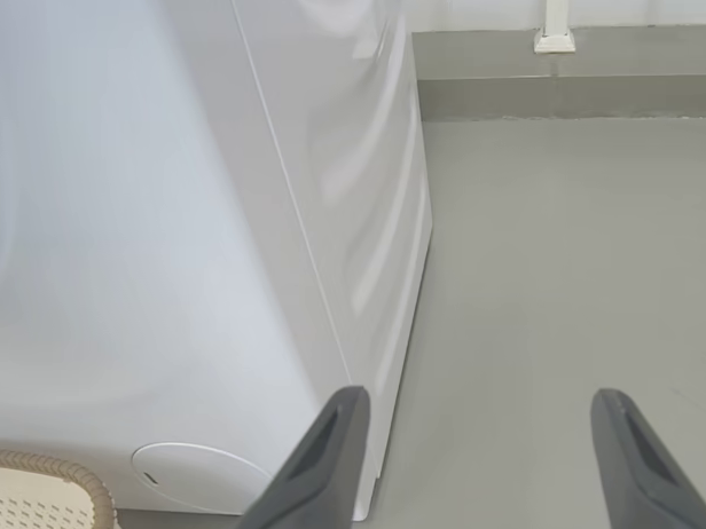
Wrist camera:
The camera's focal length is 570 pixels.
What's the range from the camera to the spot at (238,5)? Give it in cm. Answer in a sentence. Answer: The distance from the camera to the spot at (238,5) is 26.8 cm.
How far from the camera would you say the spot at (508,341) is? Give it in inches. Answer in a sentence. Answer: Seen from the camera, the spot at (508,341) lies at a depth of 23.7 in.
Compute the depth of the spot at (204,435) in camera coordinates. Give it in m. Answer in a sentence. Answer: The spot at (204,435) lies at roughly 0.388 m from the camera.
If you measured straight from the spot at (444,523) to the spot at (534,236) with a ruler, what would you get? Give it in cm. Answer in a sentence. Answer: The 3D distance between the spot at (444,523) and the spot at (534,236) comes to 43.4 cm.
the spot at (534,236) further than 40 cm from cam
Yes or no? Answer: Yes
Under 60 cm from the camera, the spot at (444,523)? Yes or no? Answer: Yes
